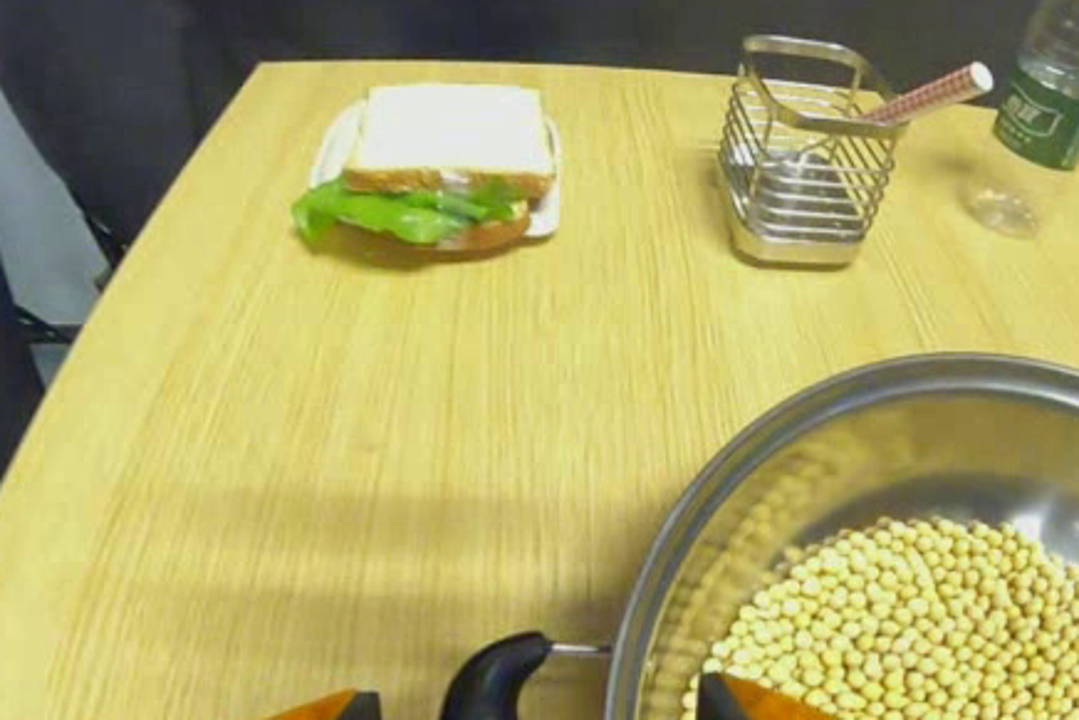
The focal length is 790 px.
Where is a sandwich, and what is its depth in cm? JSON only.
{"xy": [449, 159], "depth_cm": 38.2}
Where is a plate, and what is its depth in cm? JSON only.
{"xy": [548, 201], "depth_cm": 41.5}
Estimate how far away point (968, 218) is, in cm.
43.4
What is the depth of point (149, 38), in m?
0.613
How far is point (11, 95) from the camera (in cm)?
61.0
